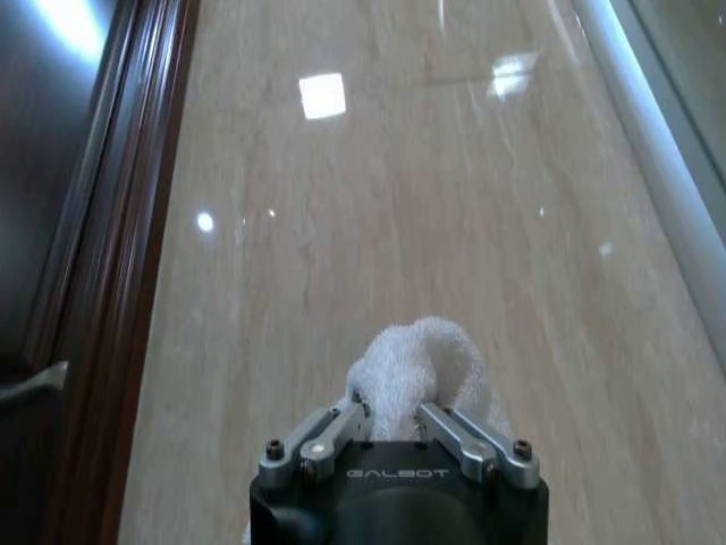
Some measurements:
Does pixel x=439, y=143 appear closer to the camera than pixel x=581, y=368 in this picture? No
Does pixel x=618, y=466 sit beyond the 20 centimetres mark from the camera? Yes
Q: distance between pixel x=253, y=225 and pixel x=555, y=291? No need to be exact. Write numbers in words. Thirty-one centimetres
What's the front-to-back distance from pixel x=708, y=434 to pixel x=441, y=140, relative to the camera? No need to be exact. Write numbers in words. Twelve centimetres
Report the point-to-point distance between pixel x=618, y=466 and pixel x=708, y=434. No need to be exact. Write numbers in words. Eight centimetres
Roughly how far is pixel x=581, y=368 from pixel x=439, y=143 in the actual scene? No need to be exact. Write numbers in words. Twenty-three centimetres
